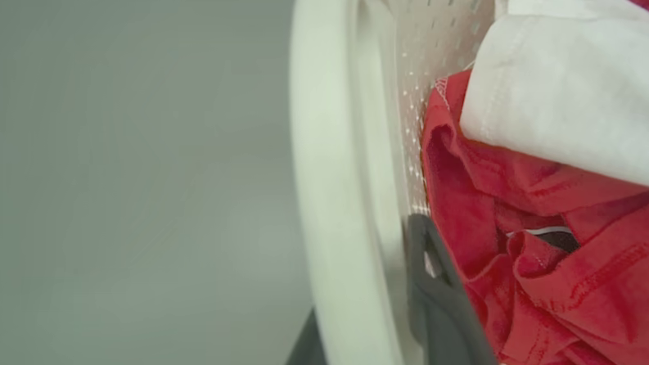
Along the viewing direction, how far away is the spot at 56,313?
383 millimeters
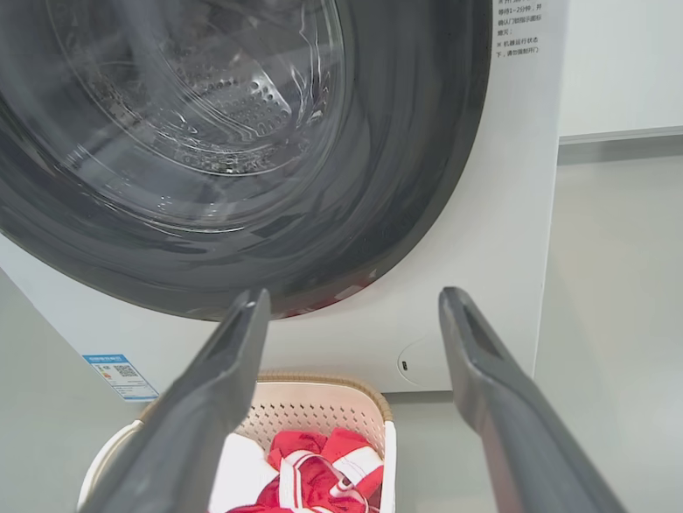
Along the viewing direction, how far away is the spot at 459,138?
337 millimeters
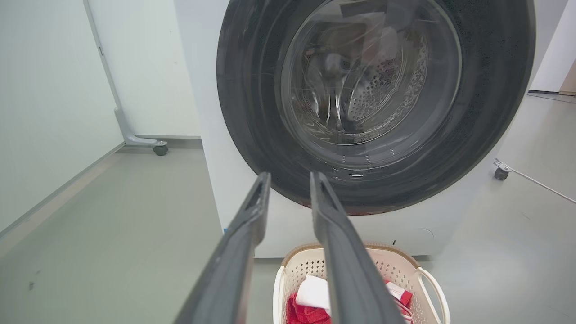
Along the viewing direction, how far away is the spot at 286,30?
323 millimeters
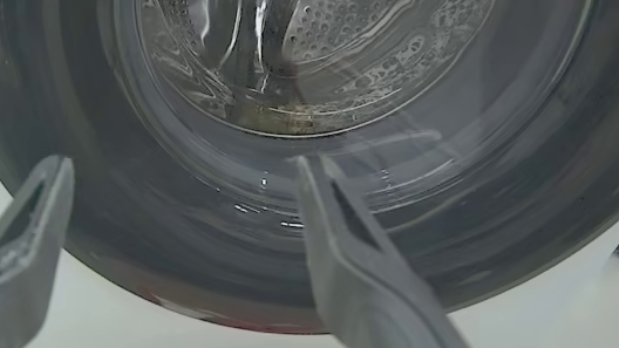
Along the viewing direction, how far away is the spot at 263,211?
438 millimeters
